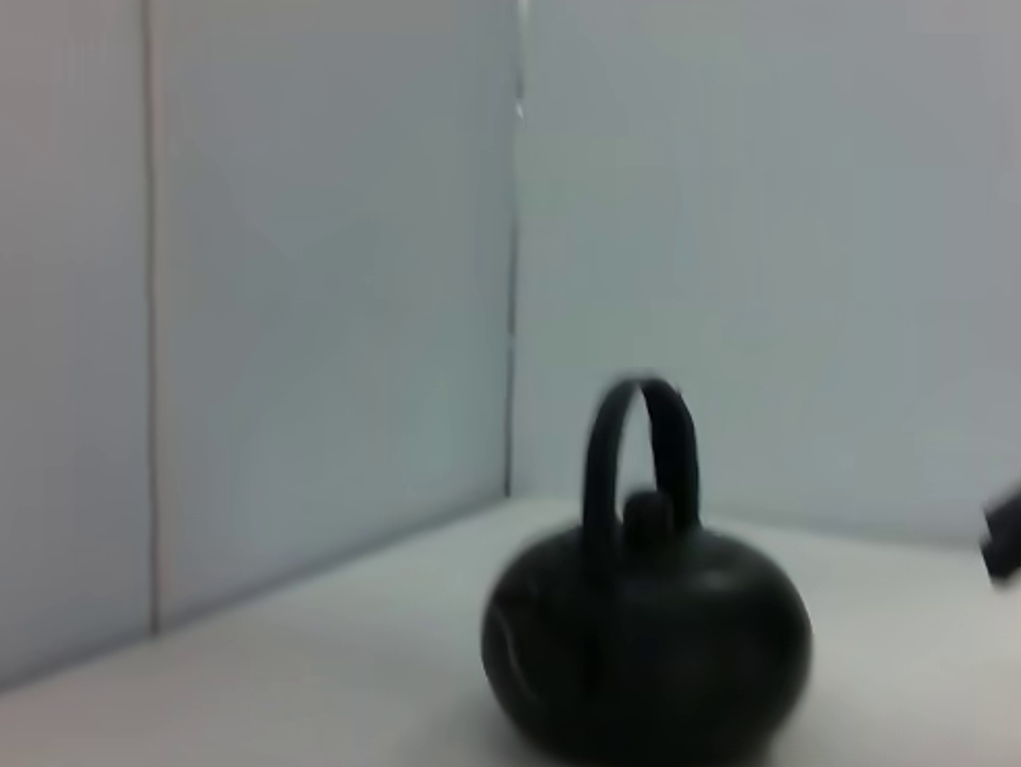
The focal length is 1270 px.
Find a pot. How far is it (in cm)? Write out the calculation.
Location: (649, 647)
Edges: (550, 534), (806, 683)
Apparent size = √((806 − 550)² + (683 − 534)²) = 296 px
True size ≈ 11.4 cm
Depth = focal length × true size ÷ apparent size = 1270 × 11.4 ÷ 296 = 48.9 cm
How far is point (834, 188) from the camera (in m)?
0.868
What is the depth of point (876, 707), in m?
0.572
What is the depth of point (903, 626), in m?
0.689
